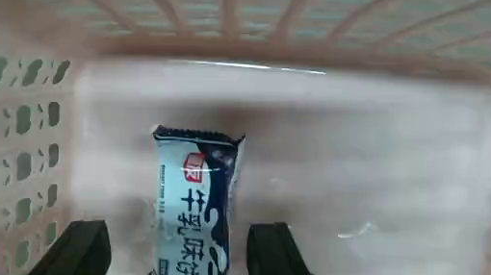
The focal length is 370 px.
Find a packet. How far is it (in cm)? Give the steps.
Location: (199, 161)
Edge pixels: (156, 211), (229, 217)
Span in pixels = √((229 - 156)² + (217 - 211)²) = 73 px
Actual span ≈ 3.8 cm
Distance from the camera = focal length × actual span / span in pixels = 370 × 3.8 / 73 = 19.3 cm
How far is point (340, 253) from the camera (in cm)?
21.0
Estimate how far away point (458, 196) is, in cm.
20.1
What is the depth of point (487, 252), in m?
0.198
